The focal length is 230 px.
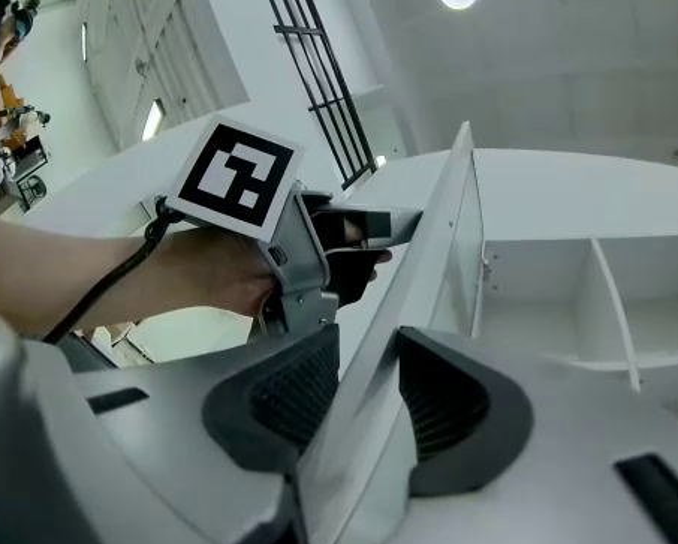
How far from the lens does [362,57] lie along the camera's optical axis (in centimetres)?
243.0

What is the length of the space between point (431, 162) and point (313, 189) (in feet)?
3.681

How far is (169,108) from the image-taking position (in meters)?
1.815

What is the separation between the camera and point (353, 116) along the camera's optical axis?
2.084 m

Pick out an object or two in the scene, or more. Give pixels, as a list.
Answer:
- door [445, 249]

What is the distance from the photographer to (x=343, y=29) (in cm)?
198.7

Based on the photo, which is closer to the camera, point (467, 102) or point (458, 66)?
point (458, 66)

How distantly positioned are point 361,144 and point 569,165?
2.025 m

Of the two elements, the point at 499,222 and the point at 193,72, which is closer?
the point at 499,222

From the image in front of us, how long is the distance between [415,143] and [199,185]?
392.4cm

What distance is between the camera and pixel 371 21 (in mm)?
2044

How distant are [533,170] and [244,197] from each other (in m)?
1.683

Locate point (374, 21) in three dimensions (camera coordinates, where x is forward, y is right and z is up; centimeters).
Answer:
(202.6, 41.0, 358.3)

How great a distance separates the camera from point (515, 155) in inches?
49.24

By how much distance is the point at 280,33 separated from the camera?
1243 millimetres

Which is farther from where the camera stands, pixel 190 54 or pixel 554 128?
pixel 554 128

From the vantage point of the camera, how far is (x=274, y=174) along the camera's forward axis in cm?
11.3

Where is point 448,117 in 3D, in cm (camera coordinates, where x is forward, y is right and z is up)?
(352.2, 217.7, 304.7)
